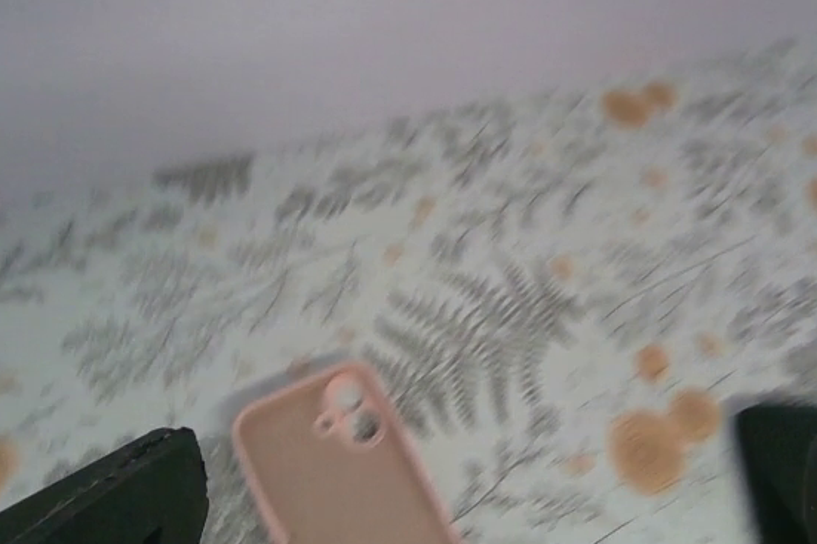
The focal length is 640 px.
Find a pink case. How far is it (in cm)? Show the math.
Location: (344, 485)
Opposite edges: (272, 542), (422, 467)
Span in pixels = √((422 − 272)² + (542 − 467)²) = 168 px
Actual span ≈ 7.7 cm
Distance from the camera = focal length × actual span / span in pixels = 640 × 7.7 / 168 = 29.3 cm
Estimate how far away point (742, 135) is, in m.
0.527
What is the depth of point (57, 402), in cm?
30.7
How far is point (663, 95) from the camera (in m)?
0.530
